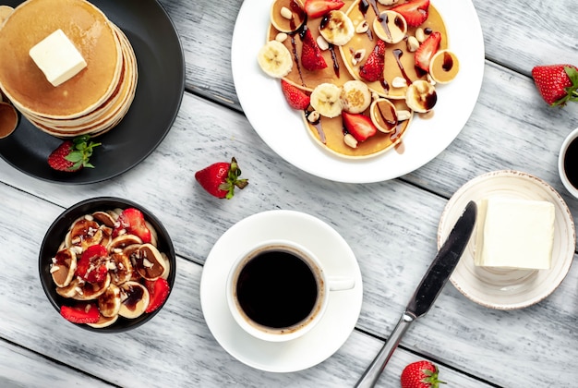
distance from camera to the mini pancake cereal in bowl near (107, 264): 90 cm
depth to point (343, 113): 93 cm
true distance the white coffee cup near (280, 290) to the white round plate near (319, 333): 6 cm
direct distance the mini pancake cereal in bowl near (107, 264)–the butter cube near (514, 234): 38 cm
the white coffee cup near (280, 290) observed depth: 91 cm
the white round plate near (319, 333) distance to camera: 93 cm
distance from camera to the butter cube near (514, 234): 93 cm
